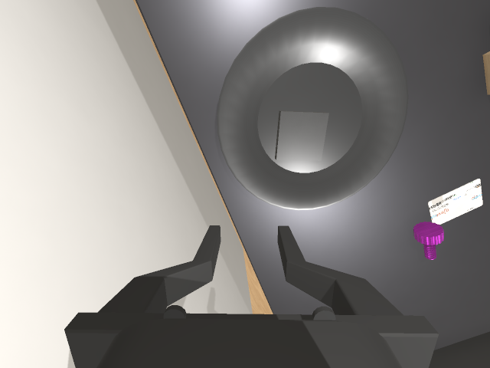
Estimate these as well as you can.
1. Which one's nearer to the gripper jaws — the card or the point at (x=40, y=231)?
The point at (x=40, y=231)
2. Going 500 mm along the direction the fingers point: short of the bolt still?
No
3. Between the plate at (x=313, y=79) and the point at (x=410, y=78), which lies closer to the gripper fingers?
The plate
4. Must the end effector translate rightward to align with the tile @ (x=301, y=136)?
Yes
5. How far must I translate sideways so my jaws align with the bolt? Answer in millimetres.
Right by 275 mm
6. I'd like to know the vertical offset, gripper frame, from my fingers' line to the bolt. Answer in millimetres.
Down by 128 mm
7. Which direction and how far sideways to align the fingertips with the point at (x=381, y=195)? Answer in millimetres.
Right by 205 mm
